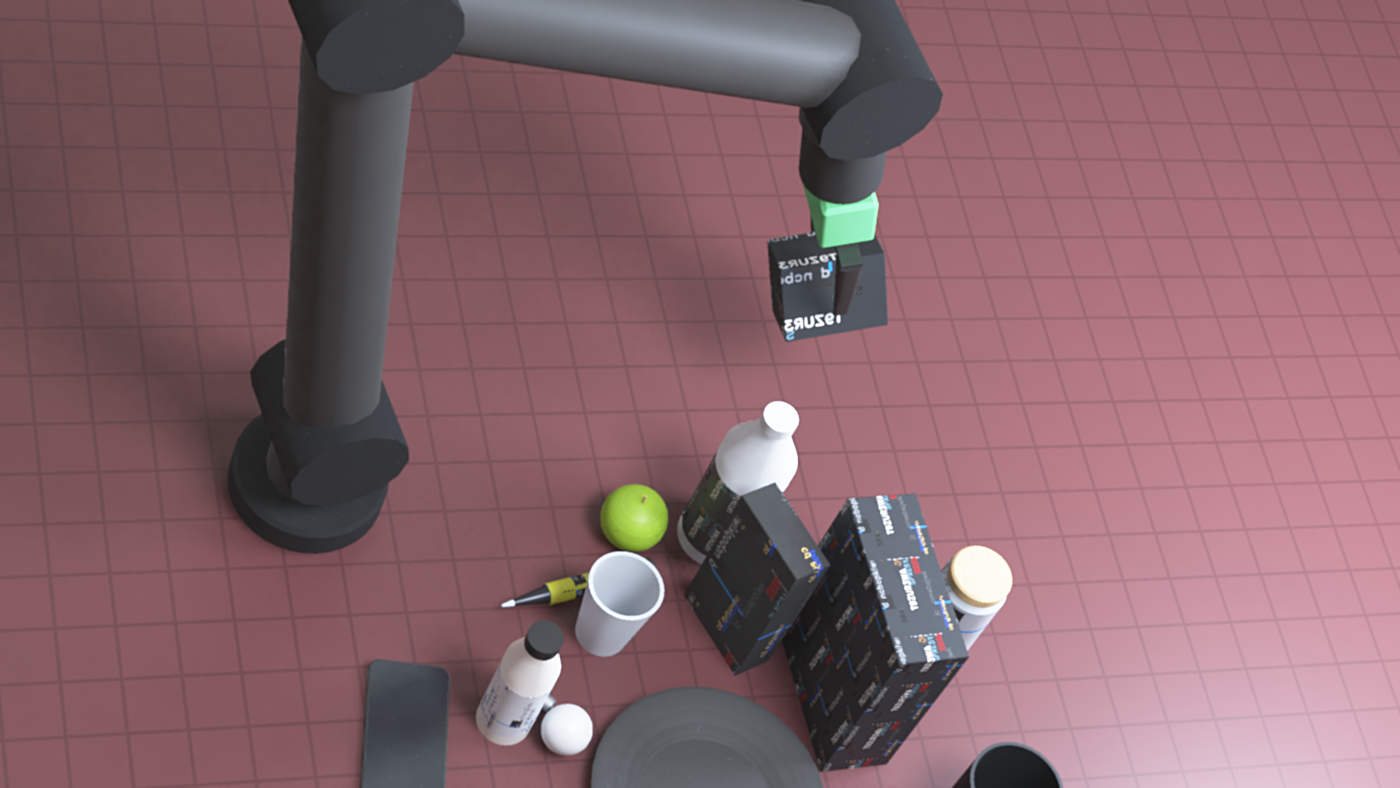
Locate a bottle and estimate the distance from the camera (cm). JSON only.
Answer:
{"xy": [521, 684], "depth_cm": 232.8}

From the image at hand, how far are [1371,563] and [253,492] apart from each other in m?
1.091

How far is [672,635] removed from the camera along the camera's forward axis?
251.8 cm

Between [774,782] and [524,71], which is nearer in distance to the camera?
[774,782]

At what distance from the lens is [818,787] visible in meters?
2.459

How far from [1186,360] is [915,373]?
298 millimetres

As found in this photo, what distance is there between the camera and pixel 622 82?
9.352ft

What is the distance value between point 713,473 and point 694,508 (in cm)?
5.9

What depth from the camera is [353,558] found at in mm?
2469

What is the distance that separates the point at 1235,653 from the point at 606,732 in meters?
0.634

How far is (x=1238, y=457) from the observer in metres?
2.815

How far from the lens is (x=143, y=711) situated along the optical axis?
2335mm

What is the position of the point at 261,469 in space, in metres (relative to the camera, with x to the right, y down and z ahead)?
(-0.373, 0.064, 2.450)

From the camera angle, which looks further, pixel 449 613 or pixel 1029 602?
pixel 1029 602

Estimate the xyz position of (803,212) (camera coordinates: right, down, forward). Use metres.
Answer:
(0.102, -0.178, 2.826)

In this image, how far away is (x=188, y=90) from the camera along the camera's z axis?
2.691 m

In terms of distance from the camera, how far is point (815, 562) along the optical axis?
2.389 metres

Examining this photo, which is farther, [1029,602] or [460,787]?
[1029,602]
